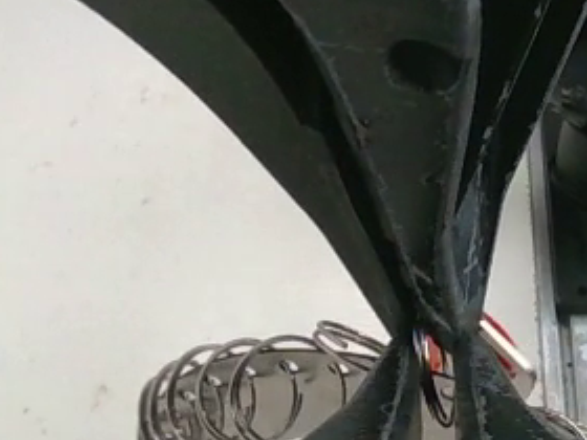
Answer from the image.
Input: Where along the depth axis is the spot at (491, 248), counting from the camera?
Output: Around 14.5 centimeters.
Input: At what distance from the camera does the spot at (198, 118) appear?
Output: Roughly 57.2 centimeters from the viewpoint.
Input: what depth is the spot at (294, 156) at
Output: Close to 11.0 centimeters.
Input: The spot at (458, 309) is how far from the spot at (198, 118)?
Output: The distance is about 45.5 centimeters.
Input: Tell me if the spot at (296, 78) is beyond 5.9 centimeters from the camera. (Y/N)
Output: Y
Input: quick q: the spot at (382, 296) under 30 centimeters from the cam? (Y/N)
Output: Y
